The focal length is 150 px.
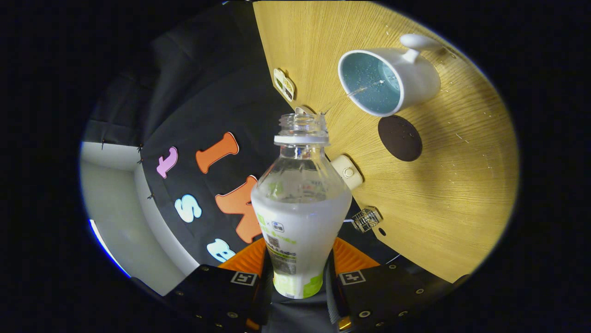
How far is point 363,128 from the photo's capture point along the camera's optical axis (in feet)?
0.97

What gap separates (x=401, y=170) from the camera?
254 millimetres

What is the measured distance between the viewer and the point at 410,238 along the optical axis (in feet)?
1.03

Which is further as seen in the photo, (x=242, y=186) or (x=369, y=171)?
(x=242, y=186)

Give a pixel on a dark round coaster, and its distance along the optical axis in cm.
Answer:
[400,138], 21.1 cm

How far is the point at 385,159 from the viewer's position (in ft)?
0.94

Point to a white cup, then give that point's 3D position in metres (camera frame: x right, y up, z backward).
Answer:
(388,78), at (0.105, 0.127, -0.121)

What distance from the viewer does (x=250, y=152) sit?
736mm

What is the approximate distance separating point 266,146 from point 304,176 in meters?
0.69

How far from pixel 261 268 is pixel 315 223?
0.193 feet

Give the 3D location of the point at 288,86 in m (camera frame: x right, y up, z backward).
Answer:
(-0.038, 0.348, -0.452)

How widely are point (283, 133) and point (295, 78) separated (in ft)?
1.46

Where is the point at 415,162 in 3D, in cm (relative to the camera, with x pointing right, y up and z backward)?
(20.4, 2.0, -20.7)

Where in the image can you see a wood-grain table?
(452, 199)

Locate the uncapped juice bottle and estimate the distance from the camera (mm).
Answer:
(299, 203), 72 mm

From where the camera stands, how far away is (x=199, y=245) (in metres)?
0.77

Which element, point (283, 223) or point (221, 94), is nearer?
point (283, 223)

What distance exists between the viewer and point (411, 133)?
182mm

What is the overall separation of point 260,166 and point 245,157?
0.319 ft

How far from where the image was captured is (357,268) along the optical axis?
7.8 centimetres

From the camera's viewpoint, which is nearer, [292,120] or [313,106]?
[292,120]
